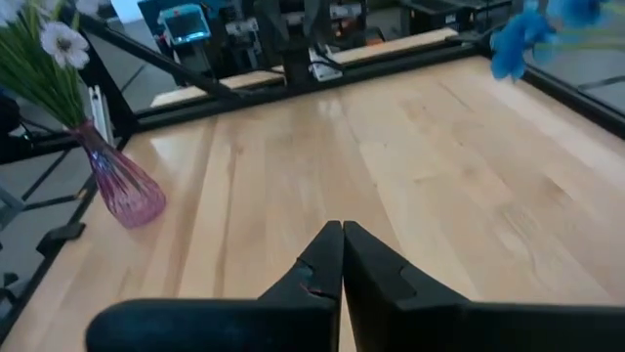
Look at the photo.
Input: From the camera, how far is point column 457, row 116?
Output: Point column 457, row 116 sits about 47.6 centimeters away.
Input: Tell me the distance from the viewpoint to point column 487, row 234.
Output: Maybe 31.8 centimeters.
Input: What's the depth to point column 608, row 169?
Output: Somewhere near 35.0 centimeters.
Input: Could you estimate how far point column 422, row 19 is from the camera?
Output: About 203.6 centimeters from the camera.
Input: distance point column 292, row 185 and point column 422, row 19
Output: Somewhere around 205.3 centimeters.
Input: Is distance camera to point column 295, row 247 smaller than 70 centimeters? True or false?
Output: True.
